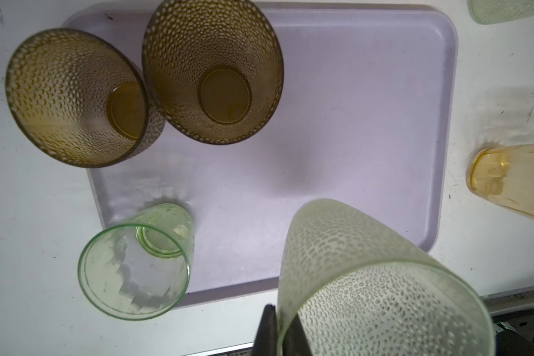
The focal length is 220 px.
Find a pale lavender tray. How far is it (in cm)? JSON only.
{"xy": [351, 140], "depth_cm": 24.7}
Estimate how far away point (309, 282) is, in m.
0.077
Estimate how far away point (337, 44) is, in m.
0.222
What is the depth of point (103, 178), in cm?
20.9
